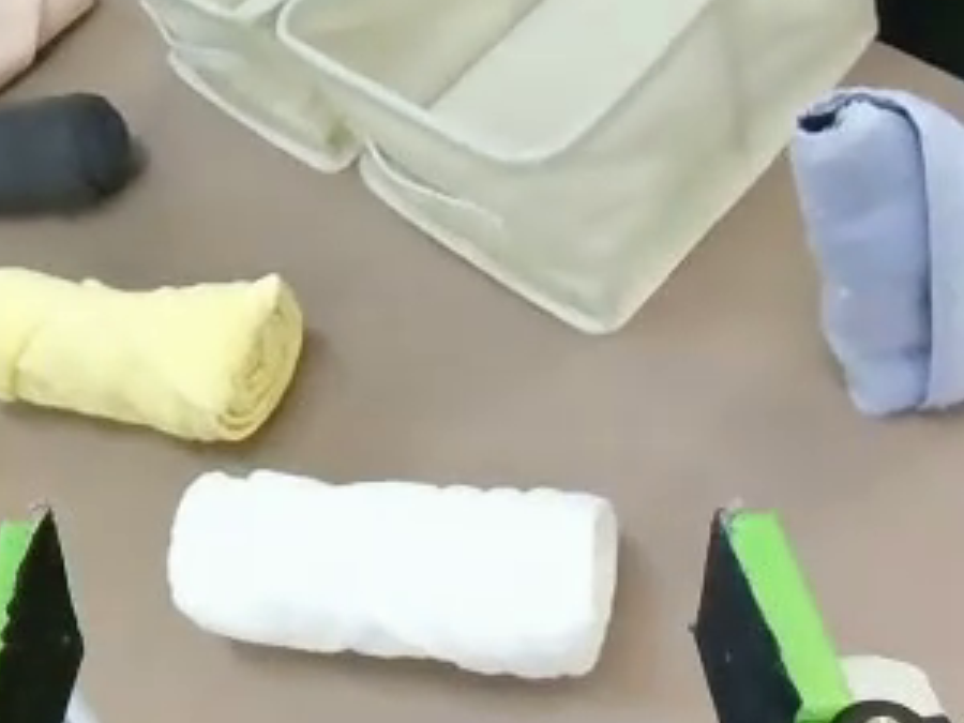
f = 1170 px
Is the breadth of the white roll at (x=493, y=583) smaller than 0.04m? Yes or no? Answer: no
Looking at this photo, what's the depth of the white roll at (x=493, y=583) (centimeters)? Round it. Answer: 47cm
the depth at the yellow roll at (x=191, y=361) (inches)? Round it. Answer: 24in
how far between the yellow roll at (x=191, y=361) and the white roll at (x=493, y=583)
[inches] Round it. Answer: 8in
